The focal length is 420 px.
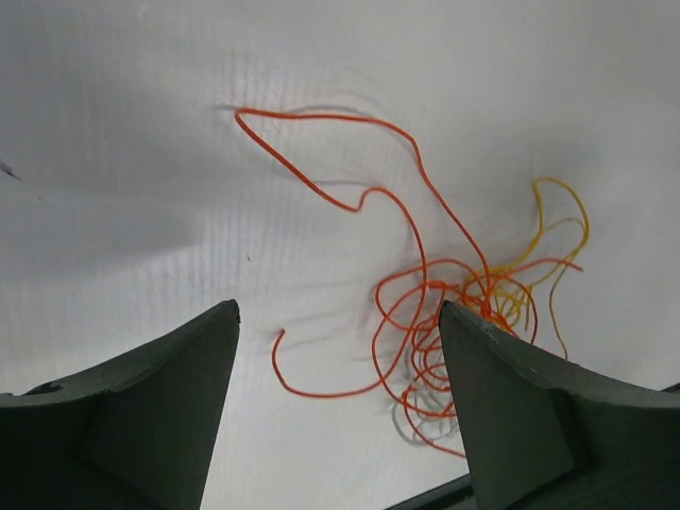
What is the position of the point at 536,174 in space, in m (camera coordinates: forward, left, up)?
(0.254, -0.119, 0.053)

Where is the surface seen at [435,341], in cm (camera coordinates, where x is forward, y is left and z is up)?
(27.5, -6.1, -5.3)

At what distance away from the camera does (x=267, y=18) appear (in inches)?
5.73

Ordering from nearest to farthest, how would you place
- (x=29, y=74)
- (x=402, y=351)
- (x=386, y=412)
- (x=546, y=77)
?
(x=29, y=74)
(x=546, y=77)
(x=402, y=351)
(x=386, y=412)

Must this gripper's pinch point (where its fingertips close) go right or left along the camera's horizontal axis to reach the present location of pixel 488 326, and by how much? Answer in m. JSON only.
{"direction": "right", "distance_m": 0.042}

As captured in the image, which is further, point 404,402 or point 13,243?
point 404,402

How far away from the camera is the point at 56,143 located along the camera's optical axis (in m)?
0.13

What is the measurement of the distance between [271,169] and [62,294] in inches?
3.59

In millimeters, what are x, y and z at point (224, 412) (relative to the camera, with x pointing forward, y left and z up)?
(215, 61, -78)

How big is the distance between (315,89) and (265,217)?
56 millimetres

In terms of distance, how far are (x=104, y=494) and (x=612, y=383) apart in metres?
0.09

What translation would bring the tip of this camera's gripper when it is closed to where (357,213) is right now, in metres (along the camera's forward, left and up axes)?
(0.051, -0.009, 0.040)

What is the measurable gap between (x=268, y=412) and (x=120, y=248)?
0.405ft

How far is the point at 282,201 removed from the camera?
0.587 feet

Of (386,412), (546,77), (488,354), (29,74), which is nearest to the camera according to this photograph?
(488,354)

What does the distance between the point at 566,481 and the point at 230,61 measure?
0.15 meters

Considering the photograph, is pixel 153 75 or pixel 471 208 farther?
pixel 471 208

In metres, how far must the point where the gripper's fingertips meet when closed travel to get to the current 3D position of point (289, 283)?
0.06

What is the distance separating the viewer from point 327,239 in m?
0.20

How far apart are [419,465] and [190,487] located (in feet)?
0.94

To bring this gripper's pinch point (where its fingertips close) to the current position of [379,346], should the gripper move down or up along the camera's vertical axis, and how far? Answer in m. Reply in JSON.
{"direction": "down", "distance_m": 0.034}

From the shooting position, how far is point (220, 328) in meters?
0.13

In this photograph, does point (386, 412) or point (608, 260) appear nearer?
point (386, 412)

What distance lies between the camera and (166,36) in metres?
0.13

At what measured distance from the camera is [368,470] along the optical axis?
0.31 metres

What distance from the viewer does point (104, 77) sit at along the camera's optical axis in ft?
0.43

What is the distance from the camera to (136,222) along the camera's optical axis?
15.4cm
